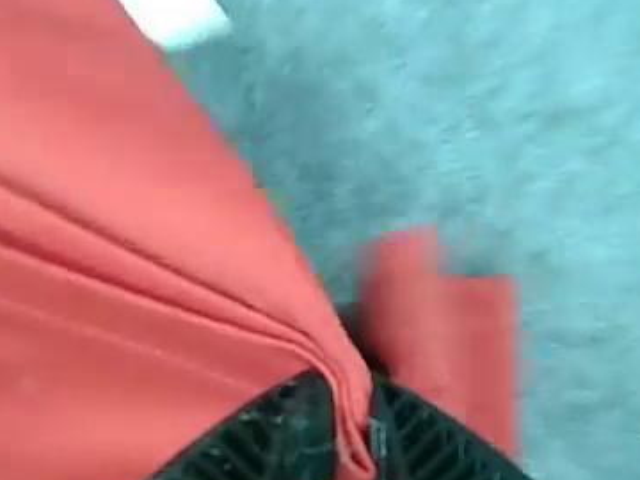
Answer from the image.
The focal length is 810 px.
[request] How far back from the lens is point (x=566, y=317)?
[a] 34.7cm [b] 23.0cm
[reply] b
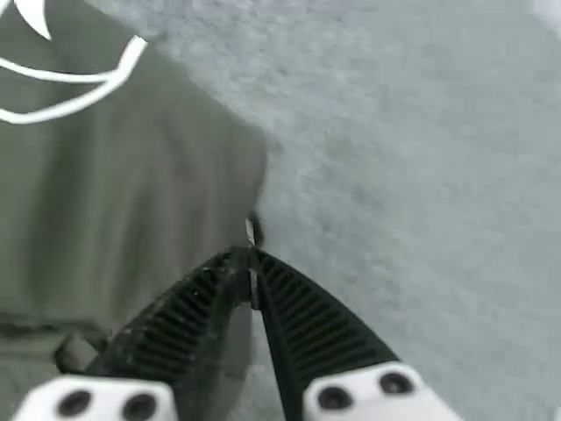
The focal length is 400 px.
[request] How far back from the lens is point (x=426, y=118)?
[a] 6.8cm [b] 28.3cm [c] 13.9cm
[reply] b
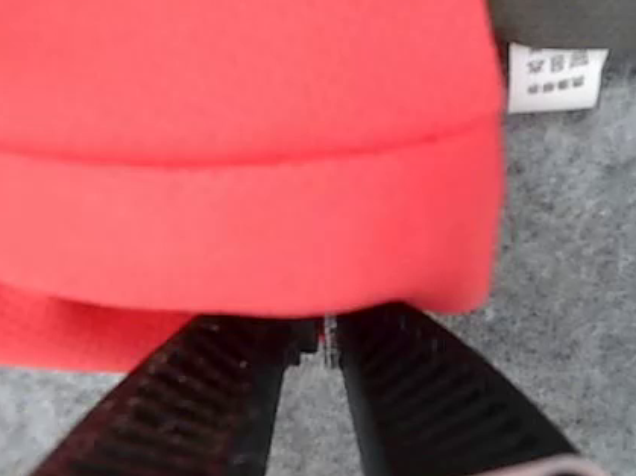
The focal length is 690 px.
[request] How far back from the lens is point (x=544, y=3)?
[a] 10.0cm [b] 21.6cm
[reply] a
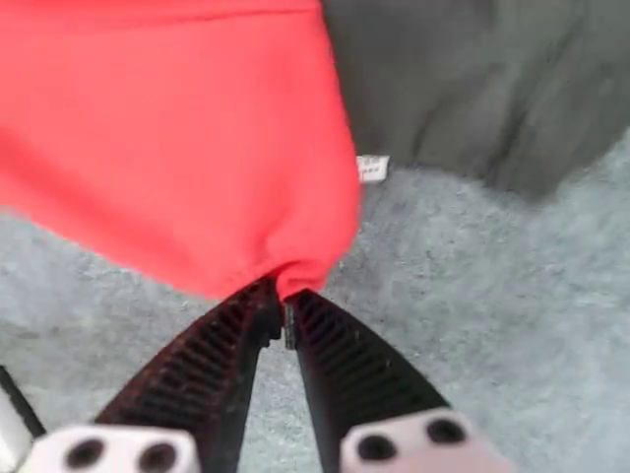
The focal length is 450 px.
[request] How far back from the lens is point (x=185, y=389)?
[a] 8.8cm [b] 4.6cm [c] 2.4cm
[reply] a
